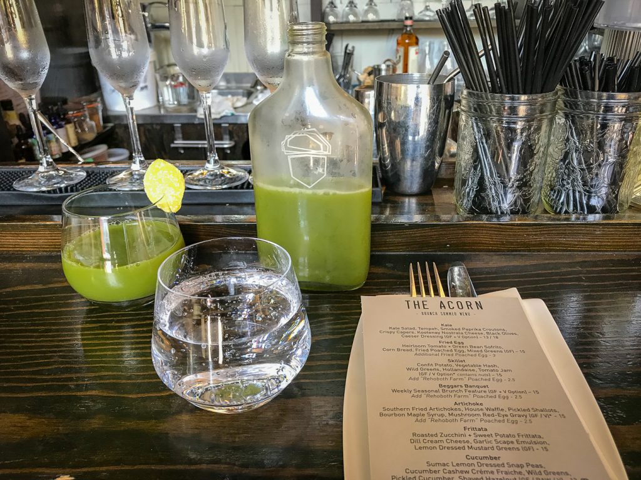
1. Guess the length of the silver metal canister at pixel (411,129). (Unit: inches)
Best guess, 5.1 inches.
2. Measure the straight-line distance from the rocks glass of water at pixel (230,324) to the glass of green juice at pixel (115,245). (Unit: inches)
I'd say 6.3 inches.
3. Looking at the picture, what's the actual width of the silver metal canister at pixel (411,129)? (Unit: inches)
About 3.1 inches, judging by the image.
